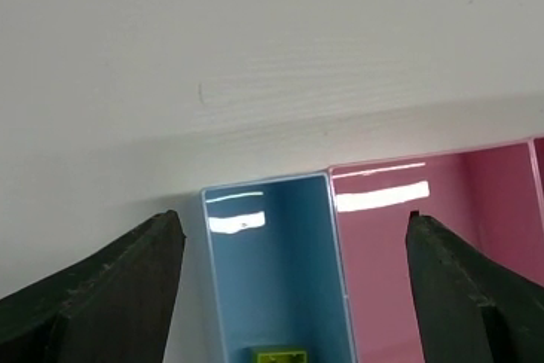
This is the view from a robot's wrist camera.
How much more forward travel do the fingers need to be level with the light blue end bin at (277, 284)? Projected onto the approach axis, the distance from the fingertips to the light blue end bin at (277, 284) comes to 0.100 m.
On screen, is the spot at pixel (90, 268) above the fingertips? No.
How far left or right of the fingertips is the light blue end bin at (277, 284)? To line the gripper up with the light blue end bin at (277, 284), it needs to move 0.019 m to the left.
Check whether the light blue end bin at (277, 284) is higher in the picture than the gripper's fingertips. No.
